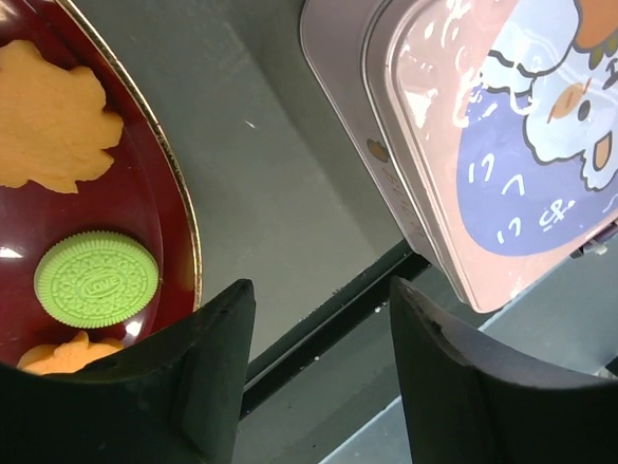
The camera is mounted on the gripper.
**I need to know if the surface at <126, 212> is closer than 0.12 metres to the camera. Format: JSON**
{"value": false}

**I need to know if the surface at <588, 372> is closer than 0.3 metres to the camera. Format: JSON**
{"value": false}

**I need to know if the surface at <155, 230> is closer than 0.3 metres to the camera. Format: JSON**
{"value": true}

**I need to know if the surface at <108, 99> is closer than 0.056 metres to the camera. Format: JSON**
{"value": false}

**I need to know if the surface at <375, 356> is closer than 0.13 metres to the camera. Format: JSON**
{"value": false}

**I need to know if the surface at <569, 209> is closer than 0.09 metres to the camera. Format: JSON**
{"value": false}

